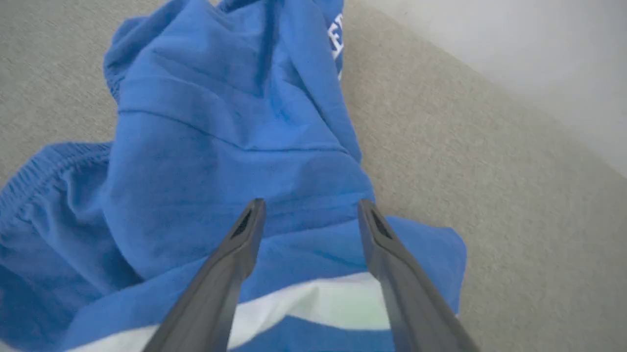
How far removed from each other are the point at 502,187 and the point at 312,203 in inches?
6.85

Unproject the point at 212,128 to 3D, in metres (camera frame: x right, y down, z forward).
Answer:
(-0.055, -0.026, 0.135)

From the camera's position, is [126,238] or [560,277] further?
[560,277]

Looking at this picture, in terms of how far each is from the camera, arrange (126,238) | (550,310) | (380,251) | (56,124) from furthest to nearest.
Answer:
1. (550,310)
2. (56,124)
3. (126,238)
4. (380,251)

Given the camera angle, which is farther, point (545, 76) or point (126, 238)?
point (545, 76)

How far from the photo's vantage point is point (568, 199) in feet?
0.718

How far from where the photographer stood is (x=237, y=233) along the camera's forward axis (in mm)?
88

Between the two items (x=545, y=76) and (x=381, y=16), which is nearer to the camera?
(x=381, y=16)

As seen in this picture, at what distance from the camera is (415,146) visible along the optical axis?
194 millimetres

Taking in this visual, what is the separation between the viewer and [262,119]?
0.152m

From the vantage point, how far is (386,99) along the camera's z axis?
20.4 centimetres

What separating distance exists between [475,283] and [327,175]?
13.9cm

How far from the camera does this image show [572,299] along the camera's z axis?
189 millimetres

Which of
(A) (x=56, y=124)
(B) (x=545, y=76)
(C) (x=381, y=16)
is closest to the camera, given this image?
(A) (x=56, y=124)

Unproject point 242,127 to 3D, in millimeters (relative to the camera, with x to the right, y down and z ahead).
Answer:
(-42, -29, 145)

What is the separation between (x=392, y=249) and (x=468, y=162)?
16.6 centimetres

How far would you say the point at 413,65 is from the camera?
228mm

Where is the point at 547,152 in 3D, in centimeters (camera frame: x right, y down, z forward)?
(23.4, -2.2, 23.1)

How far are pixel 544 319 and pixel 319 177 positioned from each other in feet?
0.703

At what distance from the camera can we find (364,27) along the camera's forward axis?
0.234 meters

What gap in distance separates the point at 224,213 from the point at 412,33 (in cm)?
25.6

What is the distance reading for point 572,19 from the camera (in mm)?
238

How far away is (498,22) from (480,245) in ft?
0.910
